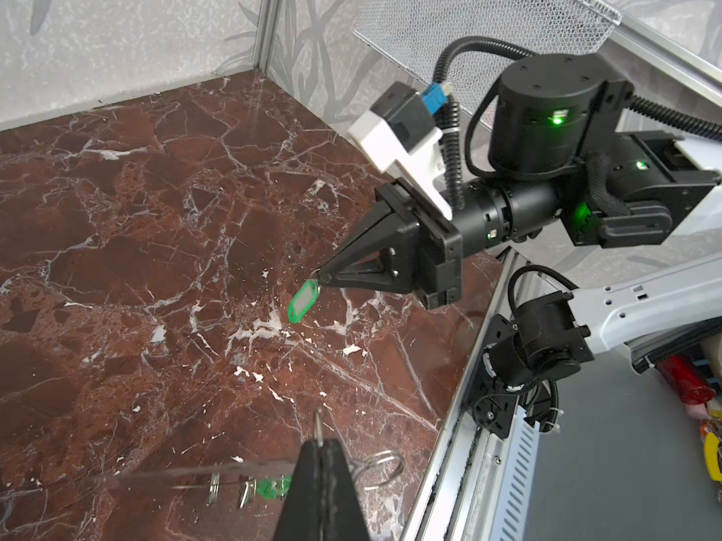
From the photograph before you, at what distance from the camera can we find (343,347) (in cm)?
45.9

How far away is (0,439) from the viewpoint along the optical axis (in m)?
0.257

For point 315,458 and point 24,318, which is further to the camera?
point 24,318

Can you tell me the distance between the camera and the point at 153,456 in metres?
0.302

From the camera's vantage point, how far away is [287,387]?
0.396 m

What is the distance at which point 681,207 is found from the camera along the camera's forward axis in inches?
10.67

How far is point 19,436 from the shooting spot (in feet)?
0.867

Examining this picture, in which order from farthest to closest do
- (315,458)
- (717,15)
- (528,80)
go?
(717,15)
(528,80)
(315,458)

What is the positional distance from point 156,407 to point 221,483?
98mm

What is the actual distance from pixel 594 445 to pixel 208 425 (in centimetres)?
56.3

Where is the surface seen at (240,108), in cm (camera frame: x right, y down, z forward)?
(-25.1, -31.3, 66.3)

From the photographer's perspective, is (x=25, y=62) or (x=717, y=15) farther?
(x=717, y=15)

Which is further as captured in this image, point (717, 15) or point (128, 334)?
point (717, 15)

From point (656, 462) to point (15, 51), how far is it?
1.113 m

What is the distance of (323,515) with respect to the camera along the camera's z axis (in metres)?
0.068

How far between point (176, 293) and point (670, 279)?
0.562m

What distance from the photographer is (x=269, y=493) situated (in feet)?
1.080

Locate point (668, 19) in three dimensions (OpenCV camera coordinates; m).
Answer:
(0.422, -0.326, 0.516)

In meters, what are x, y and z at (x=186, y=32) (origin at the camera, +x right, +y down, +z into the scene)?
(-0.343, -0.435, 0.614)

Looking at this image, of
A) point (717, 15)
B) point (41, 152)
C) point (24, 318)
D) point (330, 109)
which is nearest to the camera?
point (24, 318)

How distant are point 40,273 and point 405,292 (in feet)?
1.323

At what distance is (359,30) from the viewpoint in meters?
0.617

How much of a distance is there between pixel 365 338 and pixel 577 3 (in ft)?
1.742
